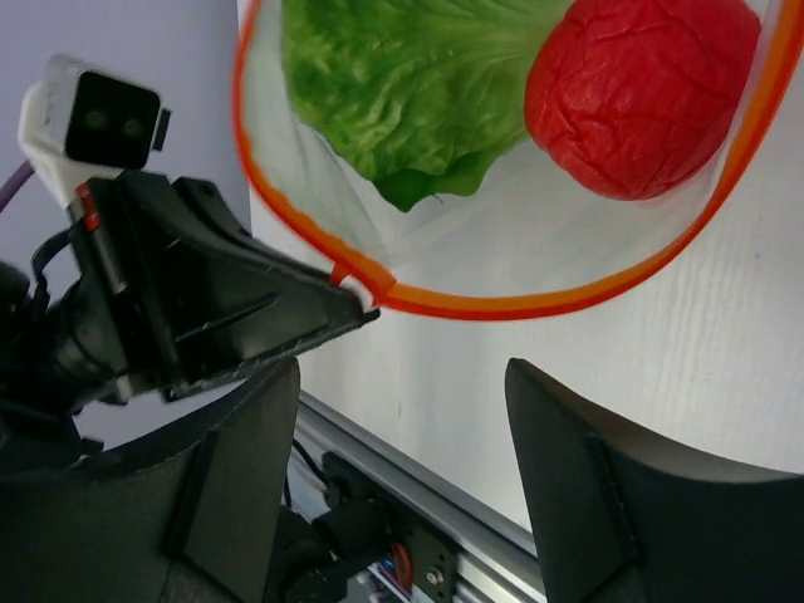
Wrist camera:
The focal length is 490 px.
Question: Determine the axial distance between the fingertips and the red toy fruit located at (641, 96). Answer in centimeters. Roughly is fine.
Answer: 6 centimeters

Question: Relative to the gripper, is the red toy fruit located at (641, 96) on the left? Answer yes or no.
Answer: No

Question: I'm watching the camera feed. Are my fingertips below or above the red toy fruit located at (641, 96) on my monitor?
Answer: Below

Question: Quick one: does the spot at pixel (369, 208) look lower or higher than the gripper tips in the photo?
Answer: Higher

